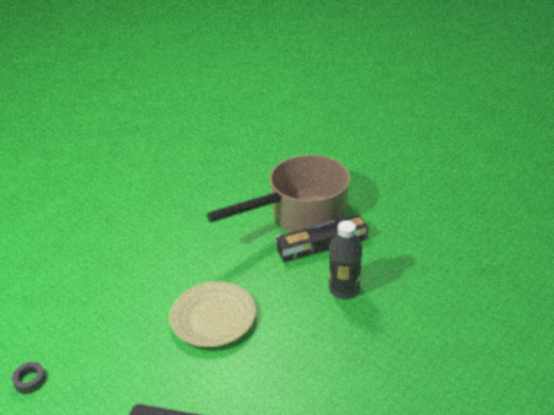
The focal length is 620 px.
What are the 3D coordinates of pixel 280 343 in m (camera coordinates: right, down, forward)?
(0.007, 0.237, 1.093)

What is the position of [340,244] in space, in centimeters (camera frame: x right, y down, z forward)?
(11.3, 6.6, 109.9)

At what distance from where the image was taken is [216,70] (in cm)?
195.4

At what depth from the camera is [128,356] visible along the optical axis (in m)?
1.083

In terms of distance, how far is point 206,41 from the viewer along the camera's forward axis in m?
2.141

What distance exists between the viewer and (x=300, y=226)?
1.300 metres

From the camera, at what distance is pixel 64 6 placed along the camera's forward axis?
246.1cm

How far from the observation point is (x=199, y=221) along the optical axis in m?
1.364

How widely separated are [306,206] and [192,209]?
286 mm

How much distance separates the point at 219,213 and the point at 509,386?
0.589m

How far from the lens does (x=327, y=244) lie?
4.141 ft

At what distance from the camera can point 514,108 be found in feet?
5.576

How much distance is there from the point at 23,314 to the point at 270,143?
732 mm

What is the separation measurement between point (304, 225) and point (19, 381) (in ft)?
1.973
